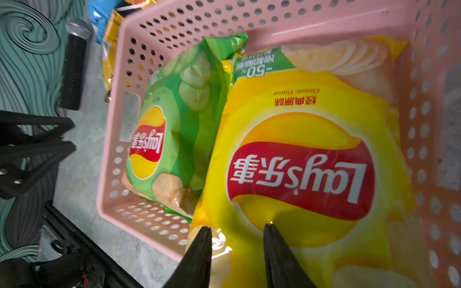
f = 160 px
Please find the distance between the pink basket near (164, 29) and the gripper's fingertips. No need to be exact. Approximately 25 centimetres
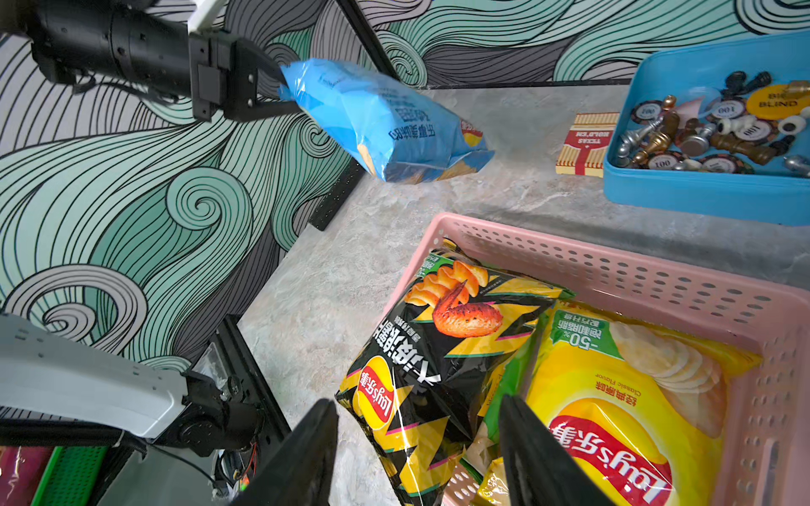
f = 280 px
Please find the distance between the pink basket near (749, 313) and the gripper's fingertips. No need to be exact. Approximately 31 centimetres
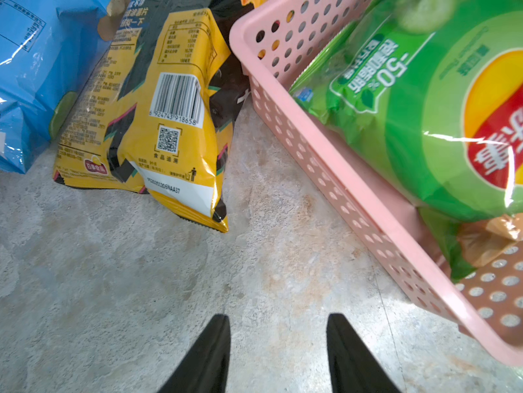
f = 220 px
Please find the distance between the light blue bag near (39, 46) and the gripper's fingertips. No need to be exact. Approximately 25 centimetres
